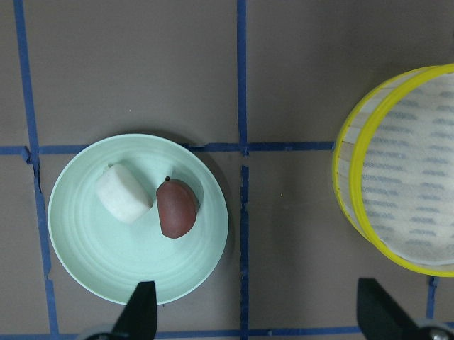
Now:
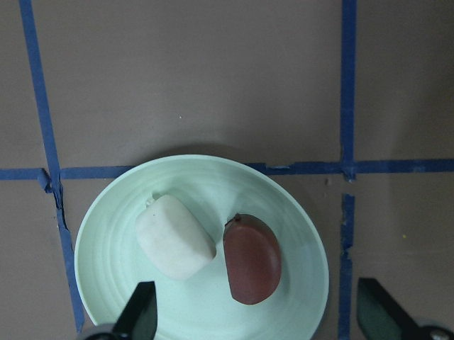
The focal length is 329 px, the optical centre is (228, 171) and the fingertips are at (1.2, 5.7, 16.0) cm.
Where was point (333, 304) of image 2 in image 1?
[236, 245]
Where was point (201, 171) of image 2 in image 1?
[143, 148]
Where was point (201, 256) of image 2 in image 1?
[141, 204]
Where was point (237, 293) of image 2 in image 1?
[165, 229]
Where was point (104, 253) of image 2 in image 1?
[70, 209]
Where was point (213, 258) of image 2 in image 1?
[150, 207]
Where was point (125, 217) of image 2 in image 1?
[87, 182]
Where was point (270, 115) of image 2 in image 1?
[191, 109]
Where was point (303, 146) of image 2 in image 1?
[213, 131]
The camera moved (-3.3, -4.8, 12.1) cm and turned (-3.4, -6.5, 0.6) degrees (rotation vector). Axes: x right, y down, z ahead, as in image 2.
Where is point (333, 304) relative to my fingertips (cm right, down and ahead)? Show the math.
In image 1: (236, 245)
Lens distortion: small
With the camera's turn undone = (236, 245) rotated by (3.4, 6.5, -0.6) degrees = (274, 225)
Parallax in y = 225 - 304 = -79 px
Pixels from centre = 225 - 171 = 54 px
Depth = (focal length × move down - pixels from centre × move ahead) / parallax = (329 × (-4.8) - 54 × 12.1) / (-79) = (-1579.2 - 653.4) / (-79) = -2232.6 / (-79) = 28.3 cm
Right of the camera = (x - centre x) × depth / focal length = (333 - 228) × 28.3 / 329 = 9.0 cm
Down from the camera = (y - centre y) × depth / focal length = (304 - 171) × 28.3 / 329 = 11.4 cm
From the fingertips = (right, down, depth) - fingertips = (9.0, 11.4, 28.3) - (1.2, 5.7, 16.0) = (7.8, 5.7, 12.3) cm
Between the fingers? no
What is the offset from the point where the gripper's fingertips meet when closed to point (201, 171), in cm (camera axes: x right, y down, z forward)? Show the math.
In image 1: (143, 148)
Lens distortion: small
With the camera's turn undone = (143, 148) rotated by (3.4, 6.5, -0.6) degrees = (181, 130)
Parallax in y = 130 - 171 = -41 px
Pixels from centre = 130 - 171 = -41 px
Depth = (focal length × move down - pixels from centre × move ahead) / parallax = (329 × (-4.8) - (-41) × 12.1) / (-41) = (-1579.2 - (-496.1)) / (-41) = -1083.1 / (-41) = 26.4 cm
Right of the camera = (x - centre x) × depth / focal length = (201 - 228) × 26.4 / 329 = -2.2 cm
Down from the camera = (y - centre y) × depth / focal length = (171 - 171) × 26.4 / 329 = 0.0 cm
From the fingertips = (right, down, depth) - fingertips = (-2.2, 0.0, 26.4) - (1.2, 5.7, 16.0) = (-3.4, -5.7, 10.4) cm
Between the fingers? no
